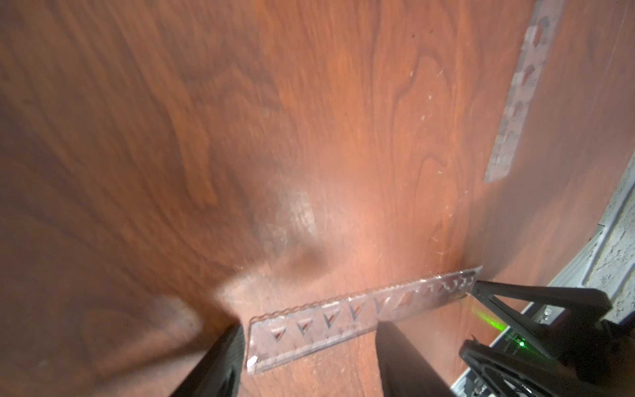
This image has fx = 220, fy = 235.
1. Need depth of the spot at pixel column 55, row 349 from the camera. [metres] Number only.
0.068
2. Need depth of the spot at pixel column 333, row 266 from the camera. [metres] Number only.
0.112
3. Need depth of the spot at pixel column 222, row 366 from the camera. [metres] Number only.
0.068
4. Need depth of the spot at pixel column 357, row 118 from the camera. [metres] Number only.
0.089
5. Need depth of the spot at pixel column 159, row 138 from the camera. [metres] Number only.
0.062
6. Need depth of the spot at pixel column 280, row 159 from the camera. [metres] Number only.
0.080
